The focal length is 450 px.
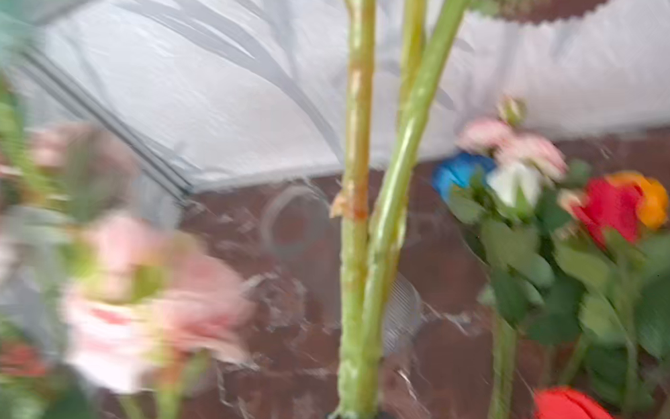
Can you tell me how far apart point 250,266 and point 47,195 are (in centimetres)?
48.4

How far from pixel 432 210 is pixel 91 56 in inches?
21.93

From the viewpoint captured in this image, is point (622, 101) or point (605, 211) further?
point (622, 101)

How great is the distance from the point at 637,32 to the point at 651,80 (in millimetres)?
65

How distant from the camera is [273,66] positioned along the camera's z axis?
622mm

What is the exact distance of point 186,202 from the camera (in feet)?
2.92

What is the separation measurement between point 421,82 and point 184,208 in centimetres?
86.0

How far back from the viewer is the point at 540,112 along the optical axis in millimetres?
558

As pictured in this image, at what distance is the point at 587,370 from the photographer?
404 millimetres

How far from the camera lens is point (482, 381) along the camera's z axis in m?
0.45

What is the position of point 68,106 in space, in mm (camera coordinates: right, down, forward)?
(-449, -165, 772)

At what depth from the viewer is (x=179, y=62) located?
2.163 feet

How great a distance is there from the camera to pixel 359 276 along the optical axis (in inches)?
3.61

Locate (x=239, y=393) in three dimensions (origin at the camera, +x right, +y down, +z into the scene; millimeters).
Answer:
(-119, 213, 592)

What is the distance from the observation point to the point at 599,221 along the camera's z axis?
39.1cm

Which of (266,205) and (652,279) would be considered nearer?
(652,279)

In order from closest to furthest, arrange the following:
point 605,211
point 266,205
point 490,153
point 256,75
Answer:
point 605,211 → point 490,153 → point 256,75 → point 266,205

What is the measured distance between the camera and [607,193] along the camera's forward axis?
0.39 m

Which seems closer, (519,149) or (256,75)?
(519,149)

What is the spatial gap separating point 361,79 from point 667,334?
417 mm

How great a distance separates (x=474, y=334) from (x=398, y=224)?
428mm

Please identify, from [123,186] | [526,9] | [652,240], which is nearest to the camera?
[526,9]

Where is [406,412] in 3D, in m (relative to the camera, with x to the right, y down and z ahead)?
(0.073, 0.190, 0.472)
